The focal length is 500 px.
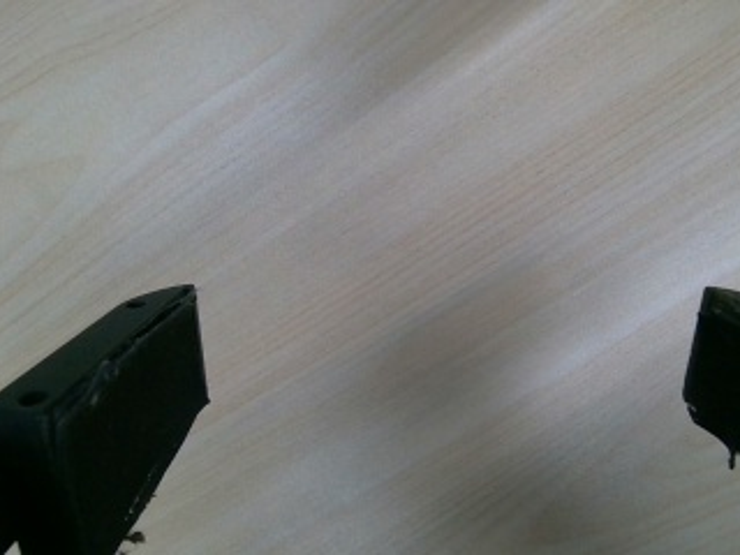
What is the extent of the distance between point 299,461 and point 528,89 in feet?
0.424

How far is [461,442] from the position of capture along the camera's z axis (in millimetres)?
147

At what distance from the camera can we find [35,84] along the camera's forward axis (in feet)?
0.524

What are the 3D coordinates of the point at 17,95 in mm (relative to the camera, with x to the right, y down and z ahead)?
(-109, -56, 161)

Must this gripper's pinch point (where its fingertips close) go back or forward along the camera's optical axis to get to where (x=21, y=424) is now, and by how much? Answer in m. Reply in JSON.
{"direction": "back", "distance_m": 0.055}

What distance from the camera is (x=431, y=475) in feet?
0.487

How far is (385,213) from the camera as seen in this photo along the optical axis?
0.484 ft

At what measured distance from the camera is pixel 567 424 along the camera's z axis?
0.143 m

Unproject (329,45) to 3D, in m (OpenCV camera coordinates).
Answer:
(-0.012, -0.068, 0.148)

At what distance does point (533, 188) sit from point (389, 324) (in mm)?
57

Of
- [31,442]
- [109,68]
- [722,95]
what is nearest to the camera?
[31,442]

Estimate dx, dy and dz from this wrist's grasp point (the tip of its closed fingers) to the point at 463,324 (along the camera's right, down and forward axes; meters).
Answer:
(0.012, 0.006, 0.033)

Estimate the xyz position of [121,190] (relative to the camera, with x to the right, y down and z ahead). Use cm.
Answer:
(-7.6, -2.7, 15.7)

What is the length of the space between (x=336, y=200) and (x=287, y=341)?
0.045m

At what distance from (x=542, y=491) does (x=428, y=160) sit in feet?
0.337

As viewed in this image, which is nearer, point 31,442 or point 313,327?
point 31,442

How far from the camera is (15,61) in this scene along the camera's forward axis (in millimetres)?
160

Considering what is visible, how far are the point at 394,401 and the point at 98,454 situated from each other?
0.310 ft

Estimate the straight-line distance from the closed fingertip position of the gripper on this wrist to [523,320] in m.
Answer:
0.042

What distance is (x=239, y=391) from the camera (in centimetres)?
15.5

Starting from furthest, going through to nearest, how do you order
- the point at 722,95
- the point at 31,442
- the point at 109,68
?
the point at 109,68
the point at 722,95
the point at 31,442

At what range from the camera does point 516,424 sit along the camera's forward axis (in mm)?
145

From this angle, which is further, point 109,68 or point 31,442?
point 109,68

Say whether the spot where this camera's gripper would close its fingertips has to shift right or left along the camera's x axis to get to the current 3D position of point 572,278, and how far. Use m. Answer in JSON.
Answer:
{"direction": "right", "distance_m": 0.042}

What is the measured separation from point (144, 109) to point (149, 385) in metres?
0.109

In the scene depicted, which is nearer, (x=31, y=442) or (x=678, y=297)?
(x=31, y=442)

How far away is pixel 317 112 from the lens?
0.149 m
